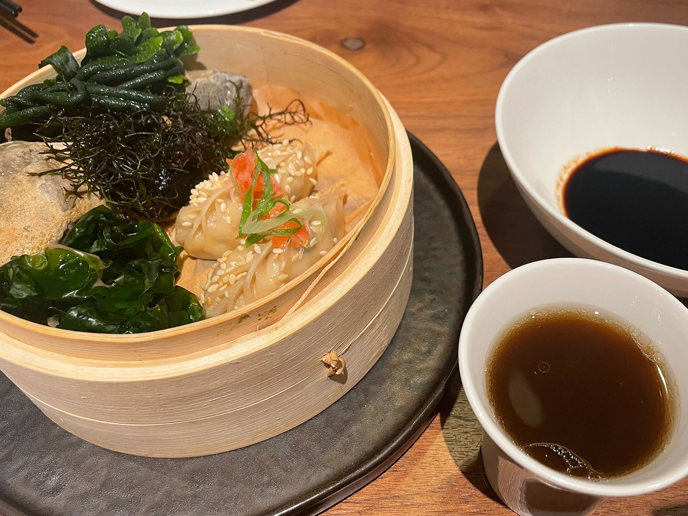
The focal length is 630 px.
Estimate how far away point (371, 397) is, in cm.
24.6
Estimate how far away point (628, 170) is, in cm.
29.5
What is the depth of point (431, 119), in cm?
35.3
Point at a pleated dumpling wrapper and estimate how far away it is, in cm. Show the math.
Location: (227, 203)
Edges: (177, 241), (320, 146)
Span in pixels = √((320 − 177)² + (241 − 146)²) = 172 px
Actual span ≈ 7.4 cm
Distance = focal length × actual span / span in pixels = 630 × 7.4 / 172 = 27.1 cm
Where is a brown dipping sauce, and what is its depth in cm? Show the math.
Location: (580, 392)
Edges: (497, 342), (665, 443)
Span in pixels = √((665 − 497)² + (443 − 342)²) = 196 px
Actual span ≈ 6.6 cm
Distance = focal length × actual span / span in pixels = 630 × 6.6 / 196 = 21.2 cm
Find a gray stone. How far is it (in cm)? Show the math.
Location: (220, 89)
Edges: (188, 82), (252, 97)
Span in pixels = √((252 − 188)² + (97 − 82)²) = 66 px
Actual span ≈ 3.1 cm
Distance = focal length × actual span / span in pixels = 630 × 3.1 / 66 = 29.6 cm
